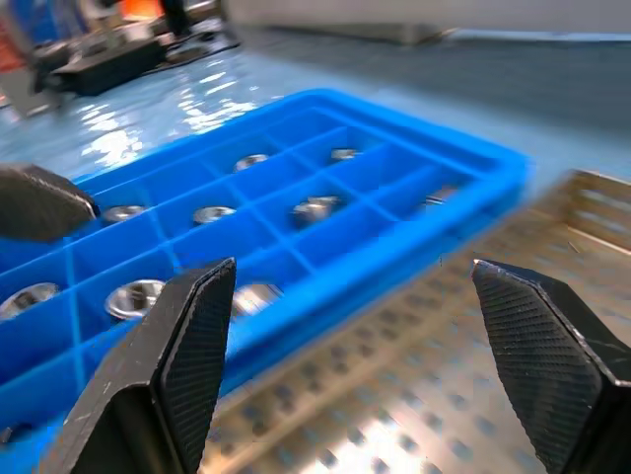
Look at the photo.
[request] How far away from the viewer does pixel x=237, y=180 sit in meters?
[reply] 0.281
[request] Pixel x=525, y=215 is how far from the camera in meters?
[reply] 0.197
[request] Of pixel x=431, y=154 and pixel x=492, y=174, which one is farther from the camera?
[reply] pixel x=431, y=154
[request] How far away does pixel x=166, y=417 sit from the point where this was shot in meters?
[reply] 0.060
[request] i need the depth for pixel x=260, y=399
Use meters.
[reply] 0.151
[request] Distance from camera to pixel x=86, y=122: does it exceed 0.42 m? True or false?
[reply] True.
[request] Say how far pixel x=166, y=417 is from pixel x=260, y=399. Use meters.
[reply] 0.098
